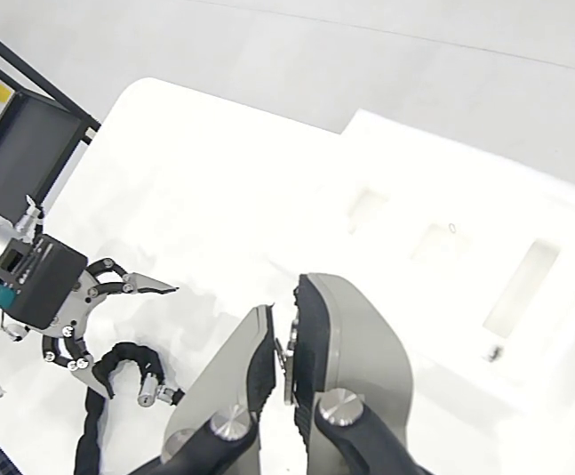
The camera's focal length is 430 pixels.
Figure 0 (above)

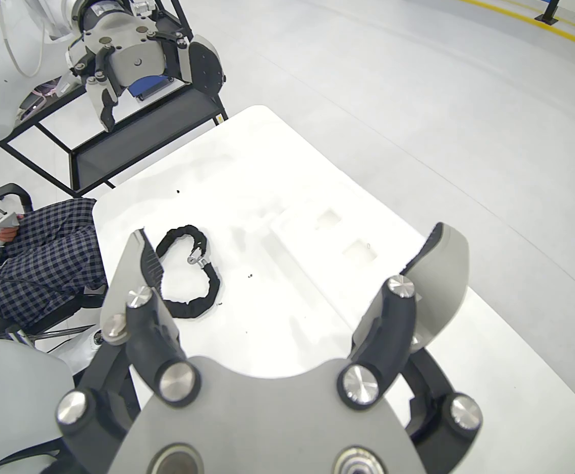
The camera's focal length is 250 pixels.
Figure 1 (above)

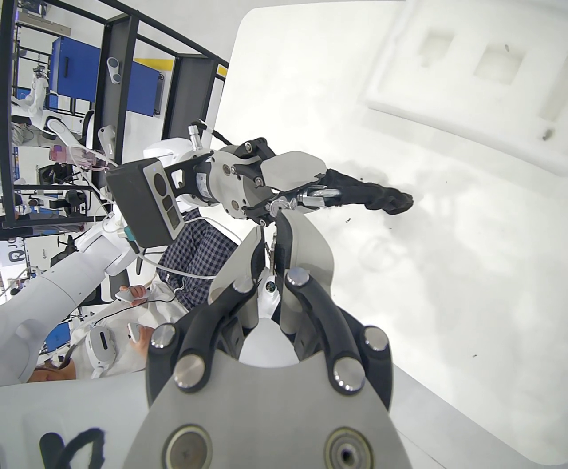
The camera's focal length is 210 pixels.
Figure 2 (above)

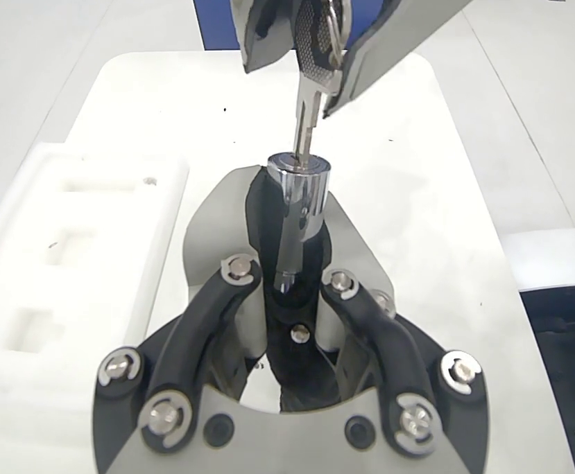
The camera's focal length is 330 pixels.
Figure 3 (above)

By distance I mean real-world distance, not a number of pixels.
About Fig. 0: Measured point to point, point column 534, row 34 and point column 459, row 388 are 48 inches apart.
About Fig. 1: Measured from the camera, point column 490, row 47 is 63 inches away.
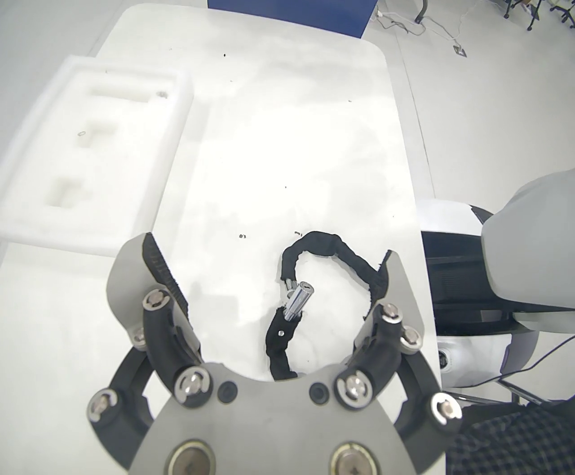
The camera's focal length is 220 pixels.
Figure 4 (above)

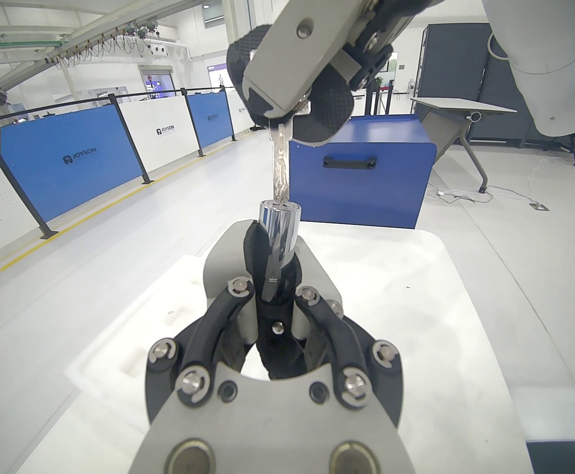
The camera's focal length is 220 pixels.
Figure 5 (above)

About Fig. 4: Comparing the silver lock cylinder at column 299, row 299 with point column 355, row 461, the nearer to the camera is point column 355, row 461.
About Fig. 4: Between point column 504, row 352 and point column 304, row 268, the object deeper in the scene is point column 504, row 352.
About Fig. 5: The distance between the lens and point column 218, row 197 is 100 inches.
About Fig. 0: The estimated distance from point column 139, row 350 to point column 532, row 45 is 51 inches.
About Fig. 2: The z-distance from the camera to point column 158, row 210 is 6 inches.
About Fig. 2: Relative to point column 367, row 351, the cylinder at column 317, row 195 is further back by 4 inches.
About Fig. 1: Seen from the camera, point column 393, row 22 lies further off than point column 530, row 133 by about 26 inches.
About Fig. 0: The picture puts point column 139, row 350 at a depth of 20 inches.
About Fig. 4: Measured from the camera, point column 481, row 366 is 22 inches away.
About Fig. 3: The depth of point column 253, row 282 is 3 inches.
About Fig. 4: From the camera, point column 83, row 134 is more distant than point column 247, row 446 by 9 inches.
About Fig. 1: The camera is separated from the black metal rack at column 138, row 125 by 46 inches.
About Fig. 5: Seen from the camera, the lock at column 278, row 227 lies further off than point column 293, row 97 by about 1 inch.
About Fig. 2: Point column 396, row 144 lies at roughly 14 inches from the camera.
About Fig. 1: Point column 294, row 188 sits 22 inches from the camera.
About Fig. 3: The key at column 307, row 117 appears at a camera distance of 4 inches.
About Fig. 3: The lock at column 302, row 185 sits 4 inches from the camera.
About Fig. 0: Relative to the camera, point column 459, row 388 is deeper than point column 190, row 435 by 12 inches.
